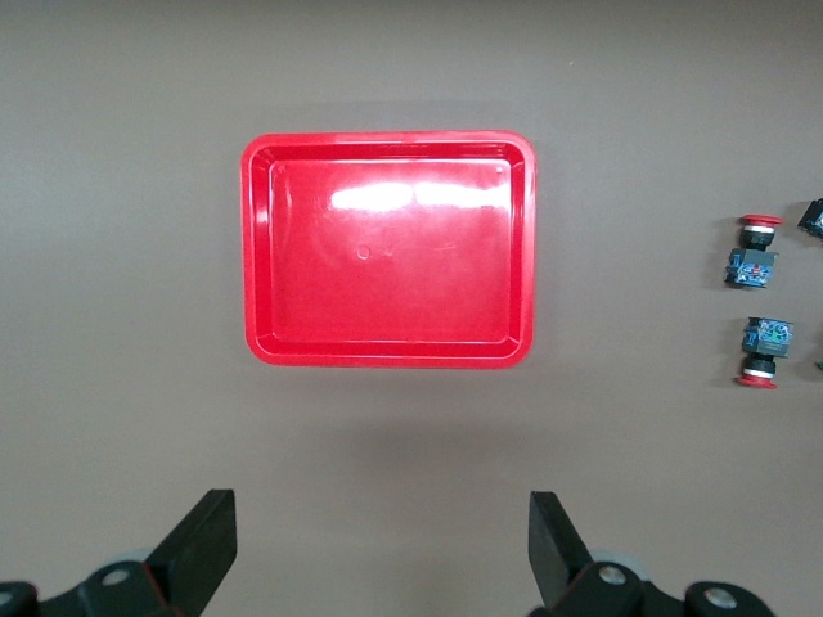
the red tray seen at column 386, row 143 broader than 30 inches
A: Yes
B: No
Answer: B
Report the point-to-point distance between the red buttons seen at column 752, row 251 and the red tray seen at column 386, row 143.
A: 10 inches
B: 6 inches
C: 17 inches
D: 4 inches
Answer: C
